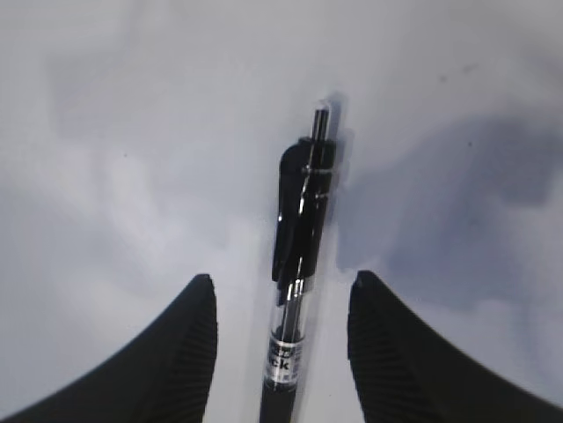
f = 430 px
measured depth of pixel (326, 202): 13.1 cm
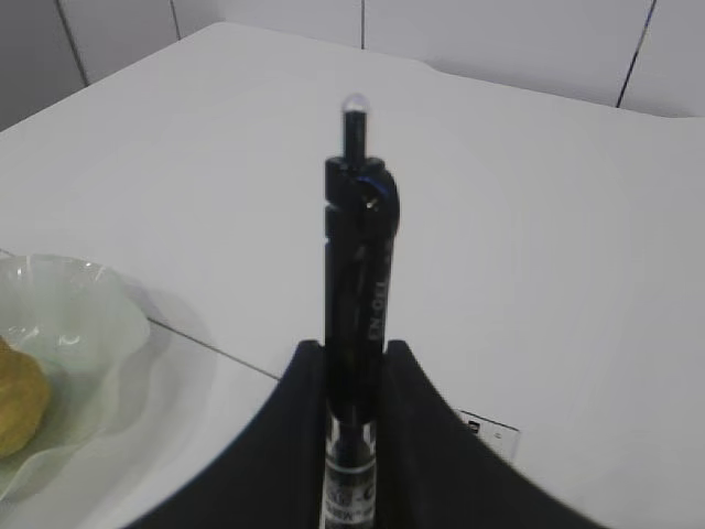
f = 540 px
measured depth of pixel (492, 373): 41.8 cm
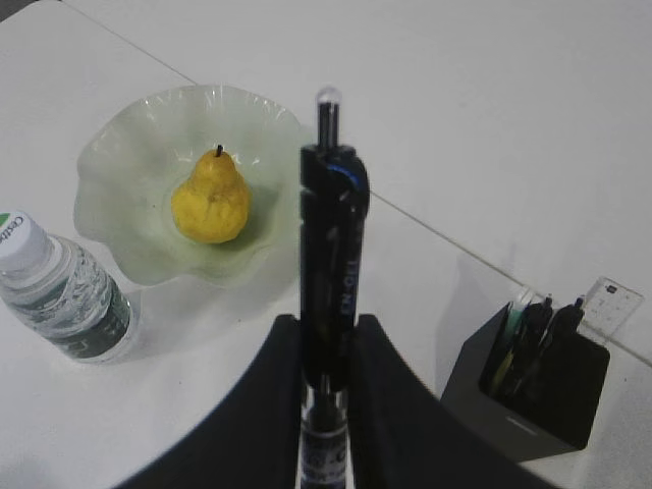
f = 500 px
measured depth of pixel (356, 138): 55.3 cm
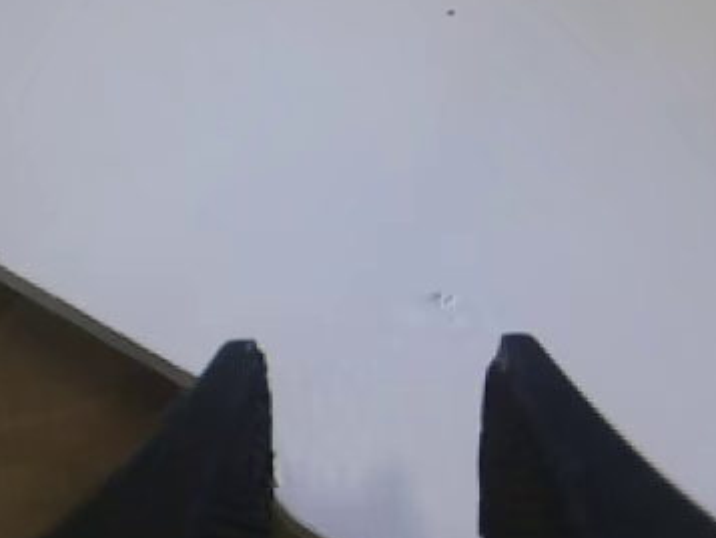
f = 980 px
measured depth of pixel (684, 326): 37.5 cm
